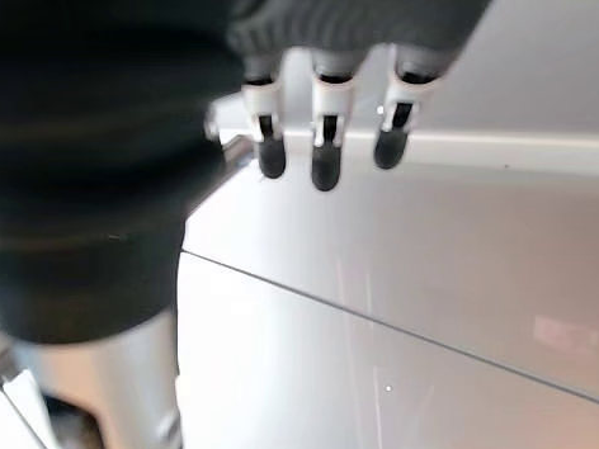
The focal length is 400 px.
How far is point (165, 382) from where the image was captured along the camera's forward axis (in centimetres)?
8.2

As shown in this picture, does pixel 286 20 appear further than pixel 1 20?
Yes

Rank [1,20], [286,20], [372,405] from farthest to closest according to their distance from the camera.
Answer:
[372,405] > [286,20] > [1,20]

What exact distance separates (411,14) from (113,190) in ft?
0.186

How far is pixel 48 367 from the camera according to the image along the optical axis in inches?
2.71

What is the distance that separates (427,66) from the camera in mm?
140

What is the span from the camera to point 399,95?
16.0 centimetres

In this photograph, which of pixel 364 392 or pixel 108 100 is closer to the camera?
pixel 108 100

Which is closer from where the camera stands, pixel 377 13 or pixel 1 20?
pixel 1 20

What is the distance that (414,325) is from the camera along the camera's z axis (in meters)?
0.480

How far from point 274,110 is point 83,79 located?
126 mm

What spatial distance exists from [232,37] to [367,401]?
423 mm

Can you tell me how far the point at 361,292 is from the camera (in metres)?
0.538

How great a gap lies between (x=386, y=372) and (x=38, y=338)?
424mm

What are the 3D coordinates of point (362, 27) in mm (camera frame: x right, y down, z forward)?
(10, -32, 72)

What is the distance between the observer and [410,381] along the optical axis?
1.389ft

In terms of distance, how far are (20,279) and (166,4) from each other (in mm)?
45

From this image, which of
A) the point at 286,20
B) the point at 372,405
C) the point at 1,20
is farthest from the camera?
the point at 372,405

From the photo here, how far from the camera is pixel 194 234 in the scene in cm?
73.9

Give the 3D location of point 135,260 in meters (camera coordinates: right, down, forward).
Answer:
(-0.027, 0.006, 0.065)

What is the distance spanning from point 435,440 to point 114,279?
0.398m

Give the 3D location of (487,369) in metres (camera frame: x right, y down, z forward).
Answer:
(0.196, 0.152, 0.418)

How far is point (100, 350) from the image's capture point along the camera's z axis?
0.225ft
